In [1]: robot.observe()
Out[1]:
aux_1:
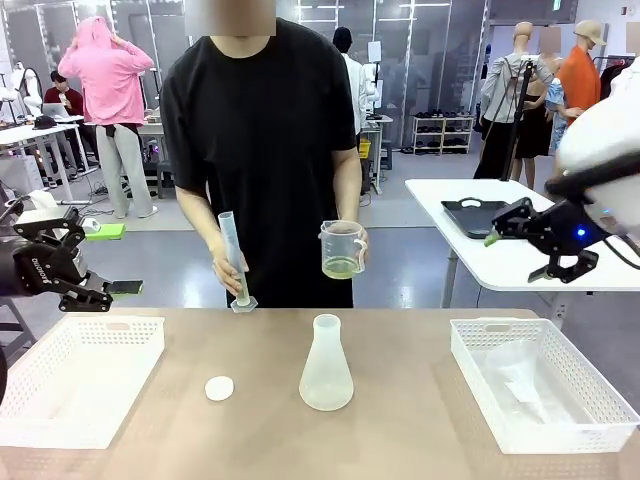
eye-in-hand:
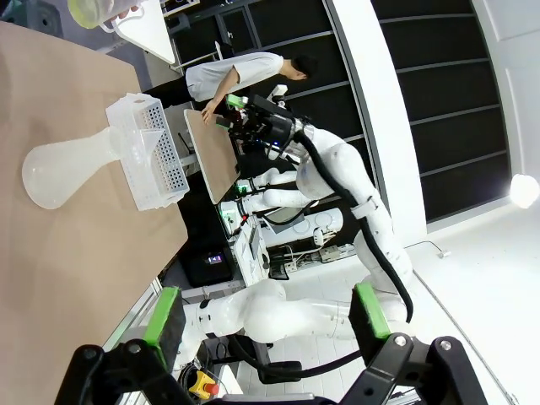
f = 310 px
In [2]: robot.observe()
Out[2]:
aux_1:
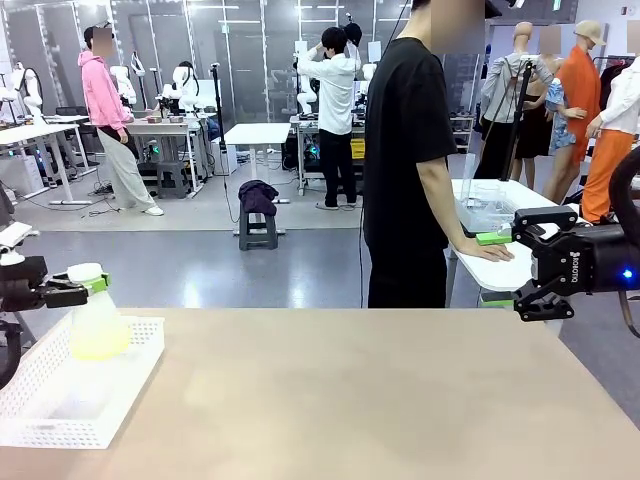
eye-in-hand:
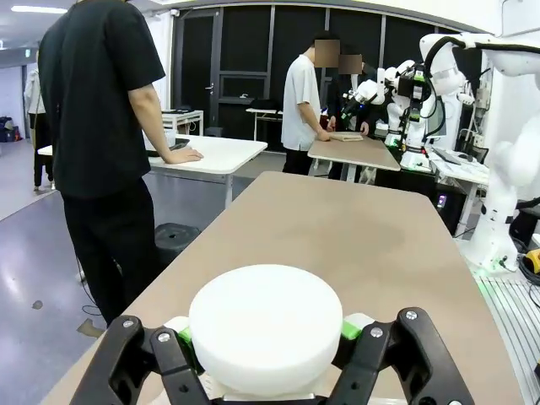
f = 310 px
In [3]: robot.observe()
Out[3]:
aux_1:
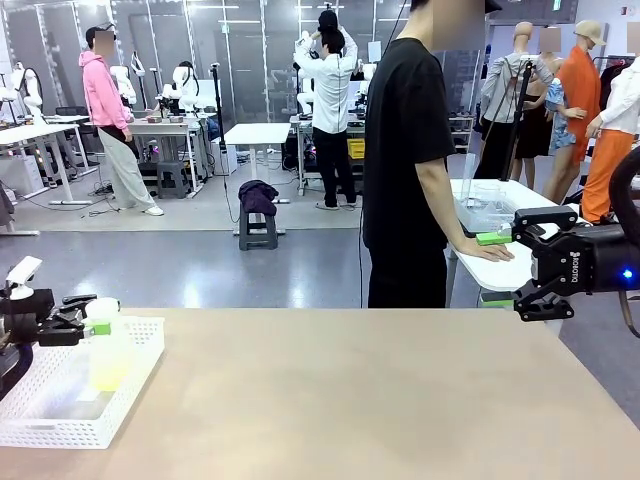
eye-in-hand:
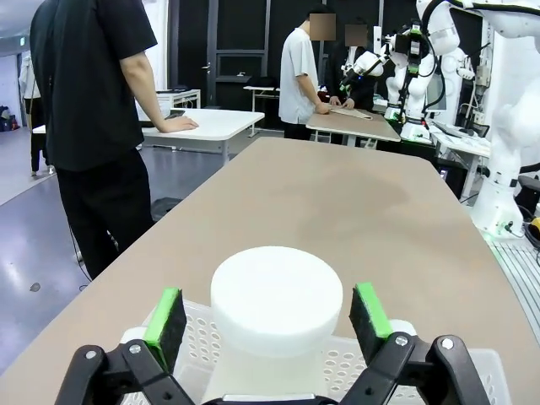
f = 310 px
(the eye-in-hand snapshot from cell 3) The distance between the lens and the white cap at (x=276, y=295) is twelve centimetres.
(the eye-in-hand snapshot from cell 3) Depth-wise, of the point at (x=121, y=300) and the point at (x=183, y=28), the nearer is the point at (x=121, y=300).
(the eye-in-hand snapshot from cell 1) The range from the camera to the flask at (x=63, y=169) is thirty-six centimetres.
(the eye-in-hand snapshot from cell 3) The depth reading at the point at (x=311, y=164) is eighty-one centimetres.
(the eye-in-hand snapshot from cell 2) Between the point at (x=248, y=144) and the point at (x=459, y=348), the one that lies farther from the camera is the point at (x=248, y=144).
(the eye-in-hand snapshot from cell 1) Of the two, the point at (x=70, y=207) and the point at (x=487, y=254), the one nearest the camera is the point at (x=70, y=207).
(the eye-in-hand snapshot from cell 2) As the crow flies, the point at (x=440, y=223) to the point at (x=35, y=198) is three hundred seventy-four centimetres.
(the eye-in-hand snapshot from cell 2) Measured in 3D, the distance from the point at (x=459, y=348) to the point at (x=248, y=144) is one hundred thirty-seven centimetres.
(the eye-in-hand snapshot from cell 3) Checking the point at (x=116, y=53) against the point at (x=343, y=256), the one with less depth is the point at (x=343, y=256).
